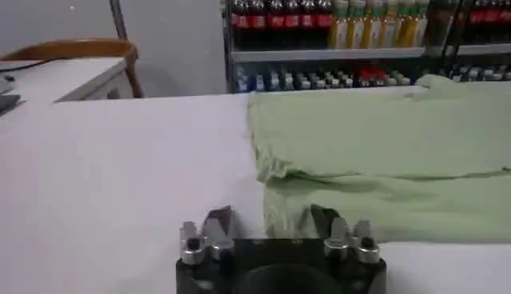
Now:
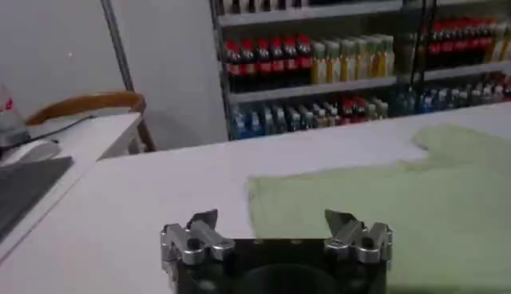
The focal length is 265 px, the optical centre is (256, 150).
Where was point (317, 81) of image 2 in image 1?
[334, 45]
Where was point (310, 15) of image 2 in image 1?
out of view
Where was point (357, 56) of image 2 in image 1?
[384, 18]
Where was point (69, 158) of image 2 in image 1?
[17, 97]
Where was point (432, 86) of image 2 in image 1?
[463, 64]
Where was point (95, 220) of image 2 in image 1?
[17, 178]
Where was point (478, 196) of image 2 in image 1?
out of view
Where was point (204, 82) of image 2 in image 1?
[206, 38]
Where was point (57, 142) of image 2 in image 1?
[12, 80]
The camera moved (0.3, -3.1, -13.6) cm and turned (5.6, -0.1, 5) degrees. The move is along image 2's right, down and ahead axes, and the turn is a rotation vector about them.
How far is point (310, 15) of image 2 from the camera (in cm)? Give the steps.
Match in image 1: out of view, so can't triangulate
Depth by eye ≈ 122.0 cm
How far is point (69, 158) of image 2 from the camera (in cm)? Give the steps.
Match in image 1: (17, 97)
Lens distortion: small
Corrected for the turn = (17, 97) rotated by (-5.6, 0.1, -5) degrees = (18, 144)
Disparity in x = 18 − 69 = -51 px
Pixels from centre = 18 − 256 = -238 px
Depth = (focal length × move right − pixels from centre × move ahead) / disparity = (265 × 0.3 − (-238) × (-13.6)) / (-51) = (79.5 − 3236.8) / (-51) = -3157.3 / (-51) = 61.9 cm
